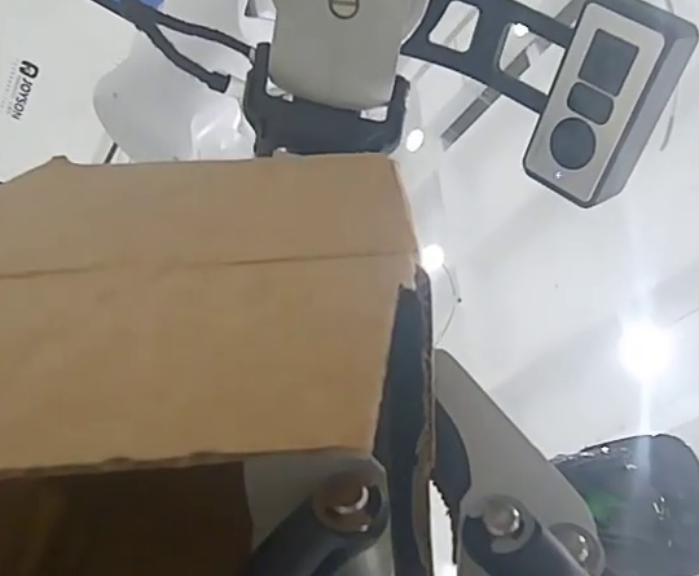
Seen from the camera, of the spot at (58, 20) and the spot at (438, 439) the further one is the spot at (58, 20).
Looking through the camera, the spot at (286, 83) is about 19.7cm away.
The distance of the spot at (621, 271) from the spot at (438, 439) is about 477.0cm.
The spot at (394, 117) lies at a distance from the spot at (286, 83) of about 3.4cm.
